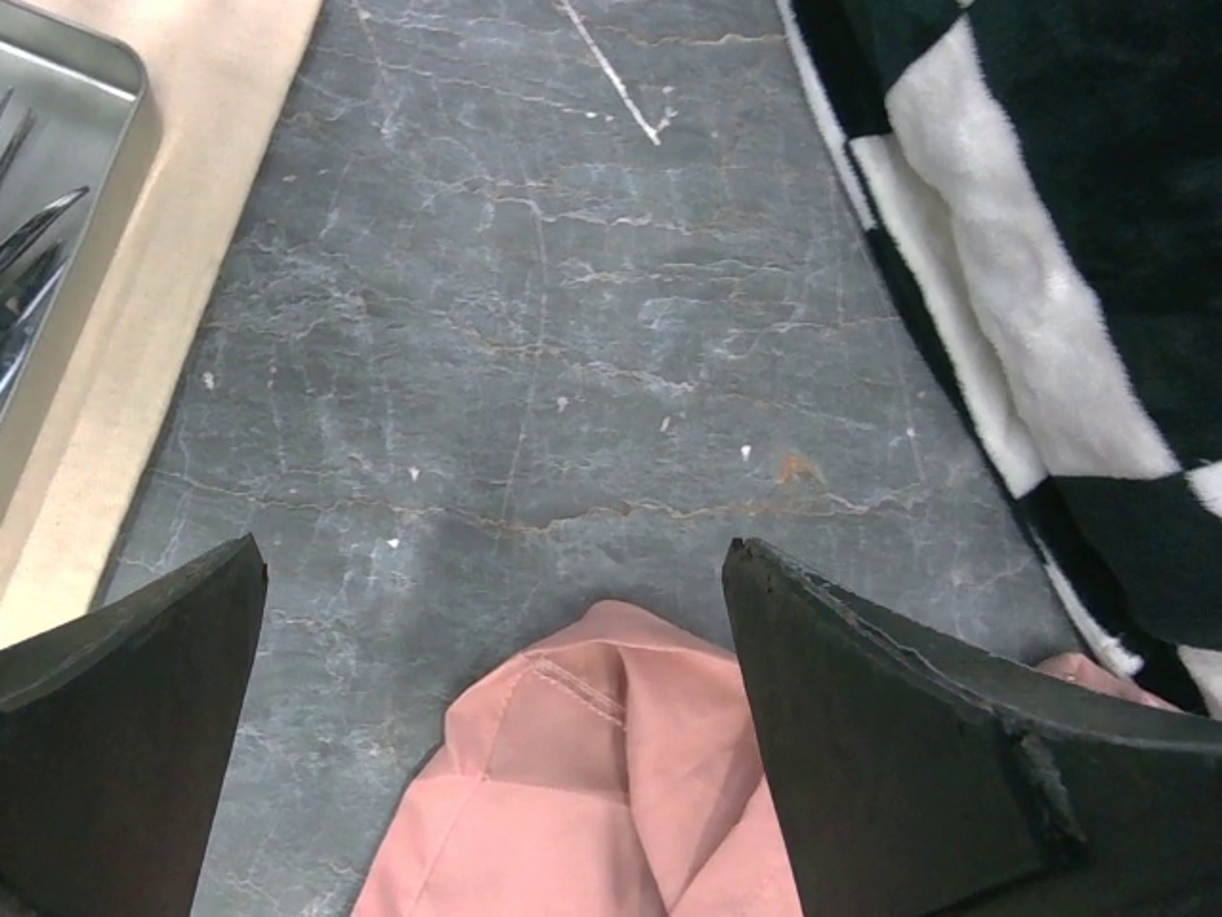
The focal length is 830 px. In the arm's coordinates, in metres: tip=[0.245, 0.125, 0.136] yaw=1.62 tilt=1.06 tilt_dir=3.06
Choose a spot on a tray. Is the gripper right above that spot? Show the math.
Tray: pixel (73, 71)
Where the gripper would land: (411, 570)
Offset right in the picture ≈ -0.112 m
Offset up in the picture ≈ 0.159 m
Picture right, in the arm's axes = (cos(yaw), sin(yaw)) = (cos(1.62), sin(1.62)) = (-0.049, 0.999)
Picture up, in the arm's axes = (-sin(yaw), cos(yaw)) = (-0.999, -0.049)
Move = offset right × picture right + offset up × picture up = -0.112 × (-0.049, 0.999) + 0.159 × (-0.999, -0.049) = (-0.153, -0.120) m
Target = tip + move = (0.245, 0.125) + (-0.153, -0.120) = (0.092, 0.005) m
Length of the move = √((-0.153)² + (-0.120)²) = 0.194 m
Lined up (within 0.02 m)? 0.194 ≥ 0.02, so no
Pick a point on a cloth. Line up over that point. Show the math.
Cloth: pixel (585, 810)
Where the gripper would land: (411, 570)
Offset right in the picture ≈ 0.057 m
Offset up in the picture ≈ -0.078 m
Picture right, in the arm's axes = (cos(yaw), sin(yaw)) = (cos(1.62), sin(1.62)) = (-0.049, 0.999)
Picture up, in the arm's axes = (-sin(yaw), cos(yaw)) = (-0.999, -0.049)
Move = offset right × picture right + offset up × picture up = 0.057 × (-0.049, 0.999) + (-0.078) × (-0.999, -0.049) = (0.075, 0.061) m
Target = tip + move = (0.245, 0.125) + (0.075, 0.061) = (0.320, 0.186) m
Length of the move = √(0.075² + 0.061²) = 0.097 m
Already lined up (within 0.02 m)? 0.097 ≥ 0.02, so no
